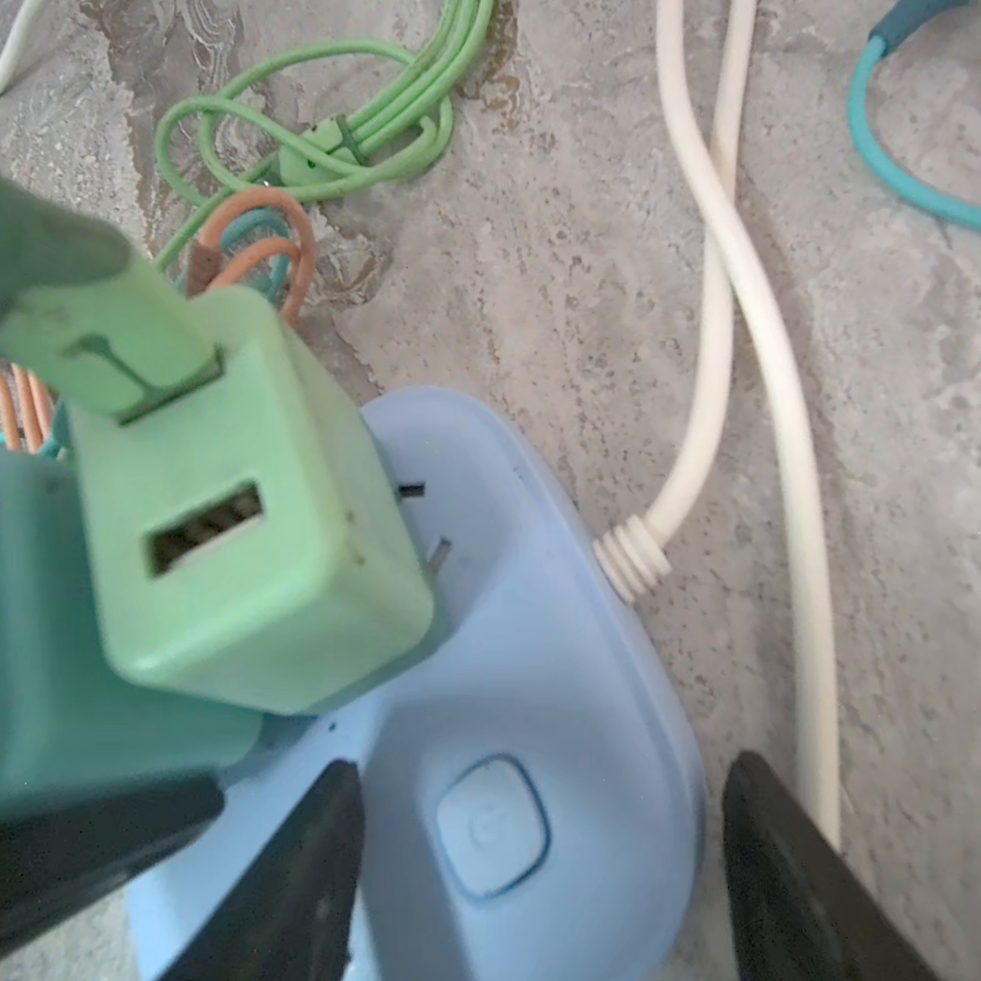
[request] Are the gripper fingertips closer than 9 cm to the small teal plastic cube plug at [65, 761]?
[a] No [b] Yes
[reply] b
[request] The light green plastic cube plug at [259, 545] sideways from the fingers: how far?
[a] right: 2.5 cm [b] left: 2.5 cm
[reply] b
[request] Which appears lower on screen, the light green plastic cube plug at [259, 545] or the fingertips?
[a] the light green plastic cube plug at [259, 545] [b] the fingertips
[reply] b
